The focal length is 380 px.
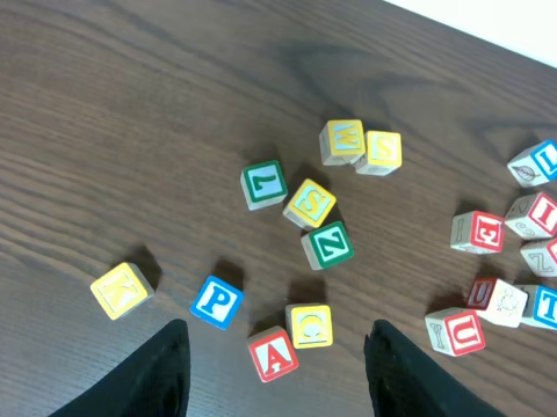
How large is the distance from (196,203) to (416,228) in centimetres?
19.6

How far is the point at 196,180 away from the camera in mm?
321

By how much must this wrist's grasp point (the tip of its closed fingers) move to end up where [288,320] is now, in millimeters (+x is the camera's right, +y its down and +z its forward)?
(9, 53, 197)

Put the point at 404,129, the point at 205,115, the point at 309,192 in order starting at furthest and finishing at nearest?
the point at 404,129
the point at 205,115
the point at 309,192

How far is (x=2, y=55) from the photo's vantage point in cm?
31.7

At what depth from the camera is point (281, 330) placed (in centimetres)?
28.0

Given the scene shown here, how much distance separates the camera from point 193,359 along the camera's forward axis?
29.4 centimetres

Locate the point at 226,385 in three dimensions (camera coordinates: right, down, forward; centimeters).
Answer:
(-4.1, 13.8, 29.4)

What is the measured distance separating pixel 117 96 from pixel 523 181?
0.38 meters

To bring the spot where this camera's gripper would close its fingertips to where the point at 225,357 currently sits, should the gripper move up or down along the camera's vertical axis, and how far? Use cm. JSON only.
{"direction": "down", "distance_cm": 8.4}

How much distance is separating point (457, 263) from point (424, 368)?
30.4cm

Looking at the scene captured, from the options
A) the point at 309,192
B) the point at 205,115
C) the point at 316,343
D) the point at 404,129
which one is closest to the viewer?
the point at 316,343

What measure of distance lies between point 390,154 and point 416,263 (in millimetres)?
100

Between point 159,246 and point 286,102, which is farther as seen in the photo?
point 286,102

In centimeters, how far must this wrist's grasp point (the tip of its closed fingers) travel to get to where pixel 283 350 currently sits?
19.4

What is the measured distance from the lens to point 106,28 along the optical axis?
13.20 inches

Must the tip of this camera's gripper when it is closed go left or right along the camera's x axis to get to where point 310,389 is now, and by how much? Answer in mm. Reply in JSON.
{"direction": "right", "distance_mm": 27}

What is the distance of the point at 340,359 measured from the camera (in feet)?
1.02

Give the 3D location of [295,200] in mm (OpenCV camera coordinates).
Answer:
(13, -6, 299)

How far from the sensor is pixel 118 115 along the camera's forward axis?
322 mm

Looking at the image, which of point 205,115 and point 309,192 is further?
point 205,115

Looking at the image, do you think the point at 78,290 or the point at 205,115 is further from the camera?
the point at 205,115

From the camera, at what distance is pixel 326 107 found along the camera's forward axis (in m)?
0.35

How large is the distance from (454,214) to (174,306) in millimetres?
261

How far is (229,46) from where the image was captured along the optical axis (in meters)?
0.35

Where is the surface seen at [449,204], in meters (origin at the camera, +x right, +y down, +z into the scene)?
(0.159, -0.004, 0.351)

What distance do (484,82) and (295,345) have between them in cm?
32.0
